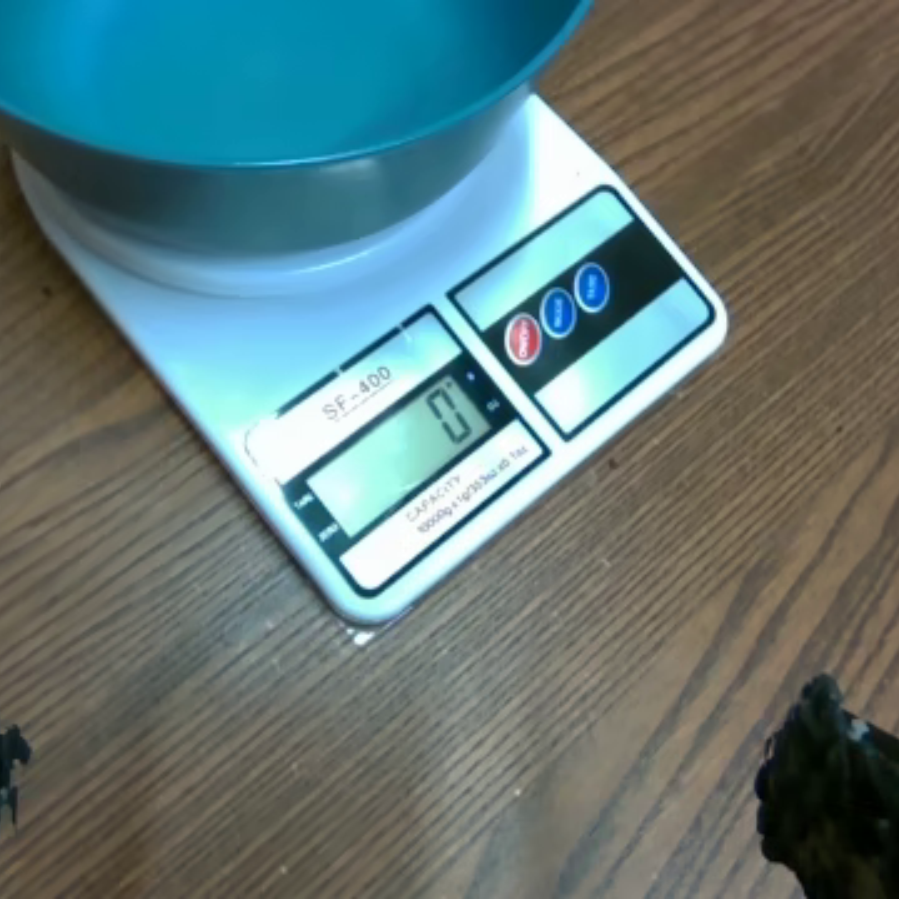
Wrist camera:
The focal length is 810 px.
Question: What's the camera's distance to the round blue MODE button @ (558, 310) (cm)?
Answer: 24.2

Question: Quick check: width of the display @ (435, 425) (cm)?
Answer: 2.0

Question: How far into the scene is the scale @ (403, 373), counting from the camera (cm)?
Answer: 22.9

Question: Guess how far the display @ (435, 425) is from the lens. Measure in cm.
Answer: 22.7

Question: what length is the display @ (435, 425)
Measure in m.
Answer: 0.050

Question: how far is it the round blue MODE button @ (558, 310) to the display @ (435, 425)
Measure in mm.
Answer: 53

